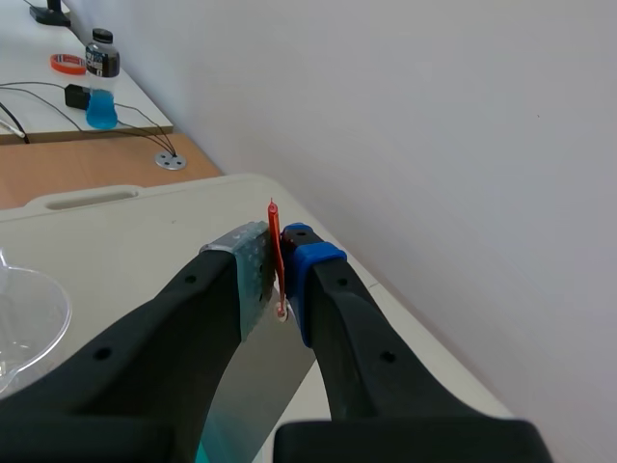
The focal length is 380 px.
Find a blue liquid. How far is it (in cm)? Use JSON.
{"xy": [101, 116], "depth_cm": 91.4}
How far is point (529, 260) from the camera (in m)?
0.50
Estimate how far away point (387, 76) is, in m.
0.58
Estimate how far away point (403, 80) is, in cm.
56.7
